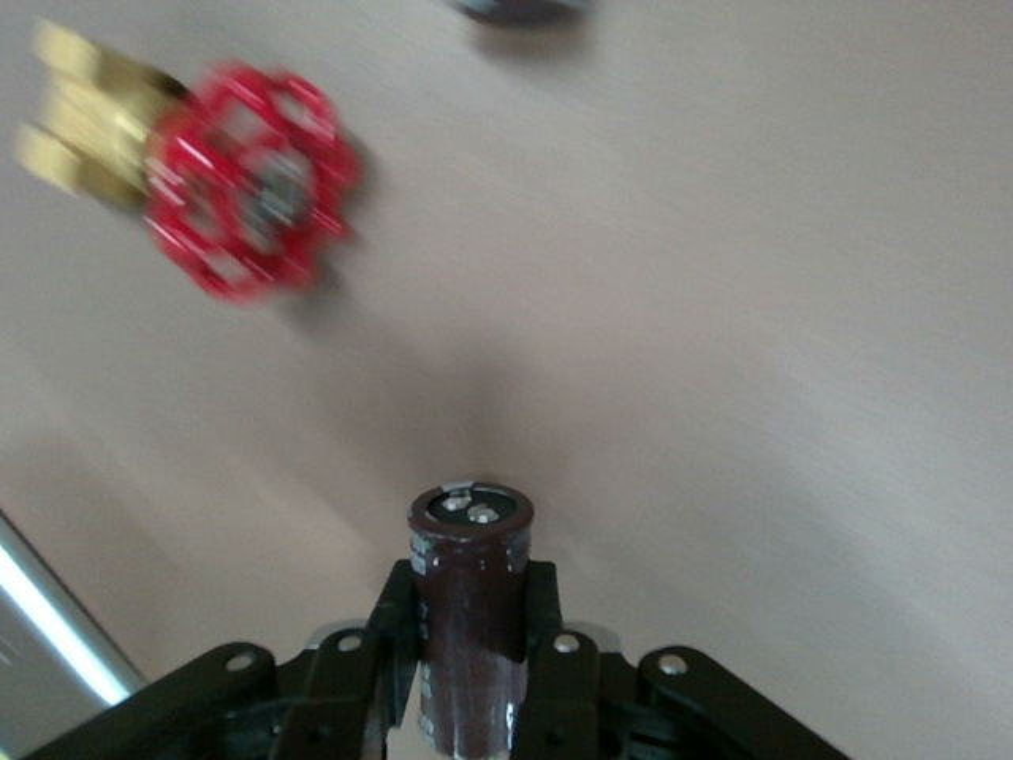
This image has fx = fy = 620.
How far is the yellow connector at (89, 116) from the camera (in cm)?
14.4
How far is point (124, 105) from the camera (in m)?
0.140
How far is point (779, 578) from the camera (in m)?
0.179
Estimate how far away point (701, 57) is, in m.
0.148
